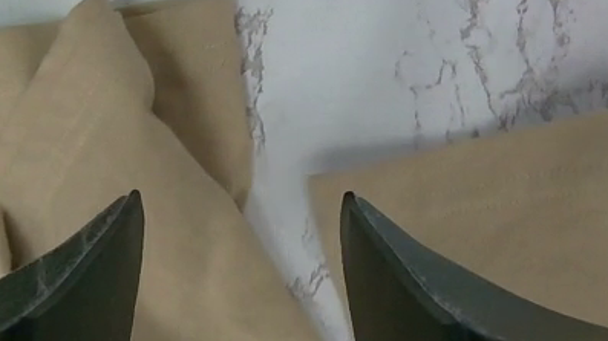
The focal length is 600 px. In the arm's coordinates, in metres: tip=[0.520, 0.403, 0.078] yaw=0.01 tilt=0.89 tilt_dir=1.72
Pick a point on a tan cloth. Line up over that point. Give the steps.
Tan cloth: at (604, 217)
Spot straight below the gripper: (268, 192)
Gap right in the image ≈ 0.105 m
Gap up in the image ≈ -0.007 m
Image right, in the arm's axes = (cos(yaw), sin(yaw)) = (cos(0.01), sin(0.01)) = (1.000, 0.010)
Image up, in the arm's axes = (-sin(yaw), cos(yaw)) = (-0.010, 1.000)
Move = gap right × image right + gap up × image up = 0.105 × (1.000, 0.010) + (-0.007) × (-0.010, 1.000) = (0.105, -0.006) m
Target = tip + move = (0.520, 0.403) + (0.105, -0.006) = (0.625, 0.397) m
Distance to move = √(0.105² + (-0.006)²) = 0.105 m
Lined up before the move (within 0.02 m)? 0.105 ≥ 0.02, so no
